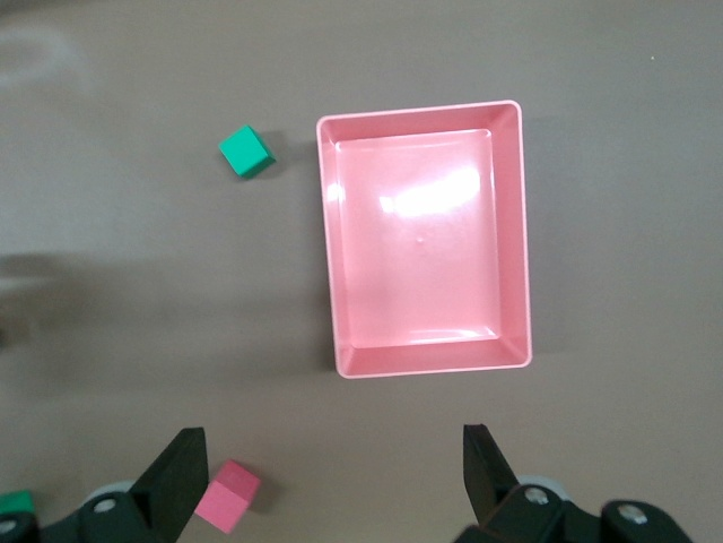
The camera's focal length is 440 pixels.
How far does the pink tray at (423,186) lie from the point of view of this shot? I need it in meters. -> 0.614 m
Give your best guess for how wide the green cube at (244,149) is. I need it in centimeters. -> 5.1 cm
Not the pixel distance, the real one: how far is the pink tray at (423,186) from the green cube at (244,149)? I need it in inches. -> 9.7 in
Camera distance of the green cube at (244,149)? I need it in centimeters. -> 57.2 cm
